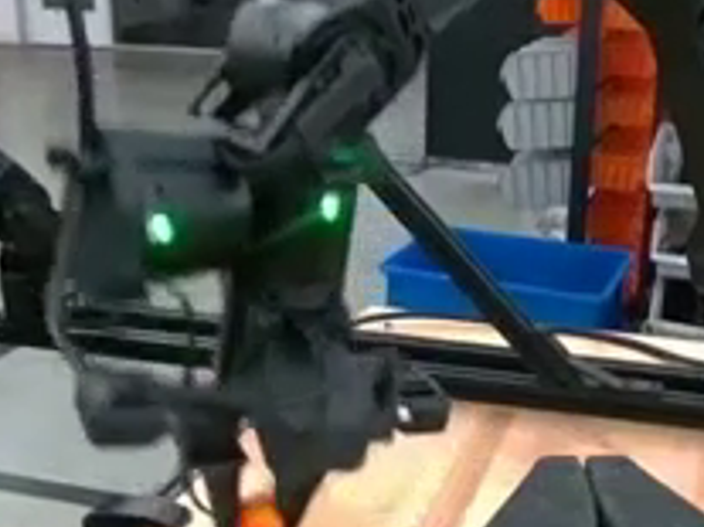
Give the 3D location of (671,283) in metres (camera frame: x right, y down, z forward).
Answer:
(0.719, 0.046, 2.410)

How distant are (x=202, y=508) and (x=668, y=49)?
0.40m

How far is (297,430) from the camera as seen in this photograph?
501 millimetres

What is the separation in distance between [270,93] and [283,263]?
0.08 m

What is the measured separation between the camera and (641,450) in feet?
2.50

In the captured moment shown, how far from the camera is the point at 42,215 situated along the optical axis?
948 millimetres

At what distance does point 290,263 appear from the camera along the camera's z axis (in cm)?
50.4

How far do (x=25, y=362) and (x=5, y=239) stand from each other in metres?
2.23

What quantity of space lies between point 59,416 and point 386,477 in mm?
2139

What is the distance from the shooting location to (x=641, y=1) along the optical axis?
0.65 m

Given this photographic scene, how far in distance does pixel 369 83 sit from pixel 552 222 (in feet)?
8.20

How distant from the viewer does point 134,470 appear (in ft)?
8.17

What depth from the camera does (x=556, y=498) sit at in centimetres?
9.1

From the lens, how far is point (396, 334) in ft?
3.10

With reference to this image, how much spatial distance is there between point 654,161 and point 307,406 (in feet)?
6.84

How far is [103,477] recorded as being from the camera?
2438 mm

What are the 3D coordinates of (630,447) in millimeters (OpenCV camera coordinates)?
(200, 132, 768)

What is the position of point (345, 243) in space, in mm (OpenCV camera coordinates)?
(-2, -9, 515)
